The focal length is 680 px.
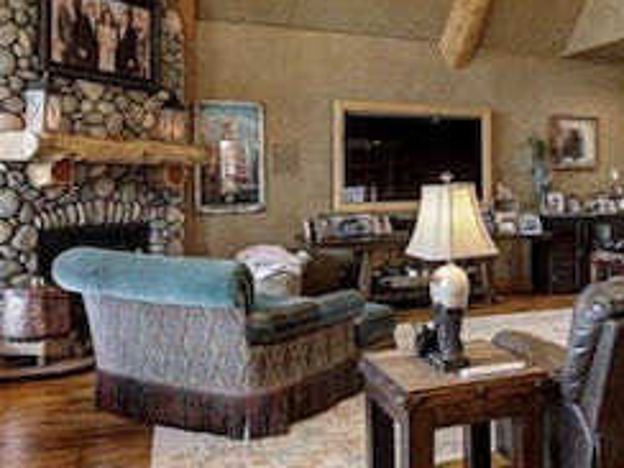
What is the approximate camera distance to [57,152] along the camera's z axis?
196 inches

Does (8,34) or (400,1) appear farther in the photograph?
(400,1)

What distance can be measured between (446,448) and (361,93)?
4.36 meters

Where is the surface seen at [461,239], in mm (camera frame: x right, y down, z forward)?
(524, 16, 2276)

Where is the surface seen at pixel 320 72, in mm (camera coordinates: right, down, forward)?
(149, -1607, 6790)

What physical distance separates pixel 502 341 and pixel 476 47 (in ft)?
16.2

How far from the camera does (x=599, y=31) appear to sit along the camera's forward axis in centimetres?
653

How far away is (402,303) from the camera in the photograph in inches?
263

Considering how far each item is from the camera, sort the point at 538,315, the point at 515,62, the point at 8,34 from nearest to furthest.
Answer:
1. the point at 8,34
2. the point at 538,315
3. the point at 515,62

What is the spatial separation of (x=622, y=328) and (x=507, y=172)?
544 centimetres

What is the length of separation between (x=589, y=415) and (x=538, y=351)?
460 mm

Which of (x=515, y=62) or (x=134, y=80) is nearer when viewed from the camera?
(x=134, y=80)

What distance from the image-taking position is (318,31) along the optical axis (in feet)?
22.1

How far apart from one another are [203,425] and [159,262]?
0.86m

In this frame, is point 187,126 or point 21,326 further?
point 187,126

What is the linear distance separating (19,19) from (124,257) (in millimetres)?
2141

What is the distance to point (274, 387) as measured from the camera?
3634mm

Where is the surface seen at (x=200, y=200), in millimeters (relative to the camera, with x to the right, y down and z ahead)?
(-893, -323, 6523)

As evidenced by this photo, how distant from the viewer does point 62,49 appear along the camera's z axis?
517cm

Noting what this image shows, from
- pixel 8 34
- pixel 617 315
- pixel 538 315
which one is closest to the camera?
pixel 617 315

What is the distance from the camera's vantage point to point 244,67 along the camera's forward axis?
6.62 metres

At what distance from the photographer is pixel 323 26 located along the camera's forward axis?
6712mm

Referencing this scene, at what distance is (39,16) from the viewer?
5.07 metres
